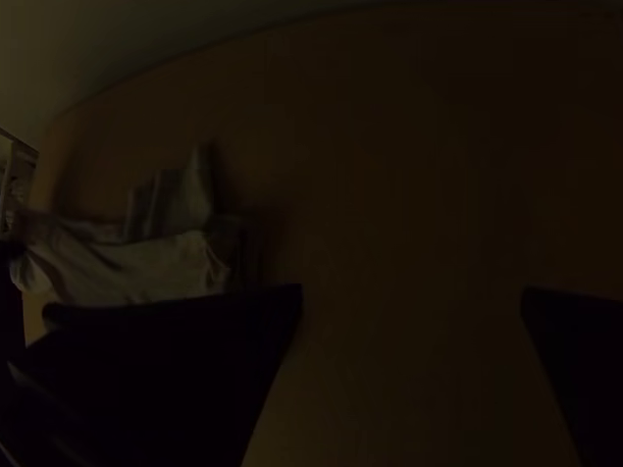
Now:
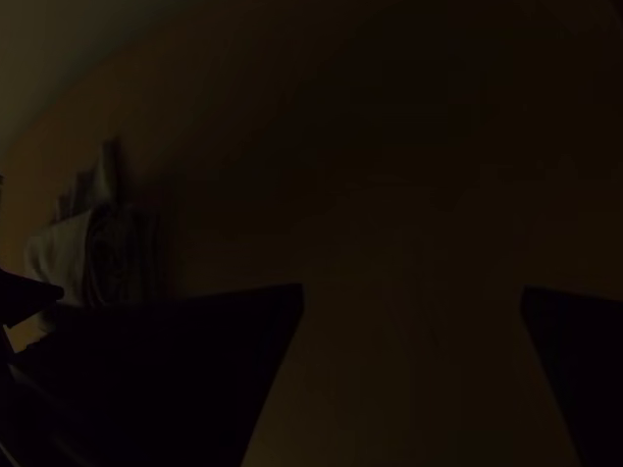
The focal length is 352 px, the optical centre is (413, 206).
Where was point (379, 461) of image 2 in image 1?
[417, 458]
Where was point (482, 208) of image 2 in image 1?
[528, 260]
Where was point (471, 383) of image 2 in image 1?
[502, 398]
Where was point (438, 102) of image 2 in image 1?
[501, 167]
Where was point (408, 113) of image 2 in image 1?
[476, 174]
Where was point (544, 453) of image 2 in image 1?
[551, 459]
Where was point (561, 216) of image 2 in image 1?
[588, 272]
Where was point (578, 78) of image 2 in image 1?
[616, 156]
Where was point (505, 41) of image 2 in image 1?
[560, 117]
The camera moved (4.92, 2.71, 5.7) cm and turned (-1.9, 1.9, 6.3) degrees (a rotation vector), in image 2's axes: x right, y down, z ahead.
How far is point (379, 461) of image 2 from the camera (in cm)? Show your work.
In image 1: (417, 458)
Lens distortion: too large to triangulate
Depth: about 23.0 cm
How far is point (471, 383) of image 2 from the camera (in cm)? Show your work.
In image 1: (502, 398)
Lens distortion: too large to triangulate
Depth: about 23.7 cm
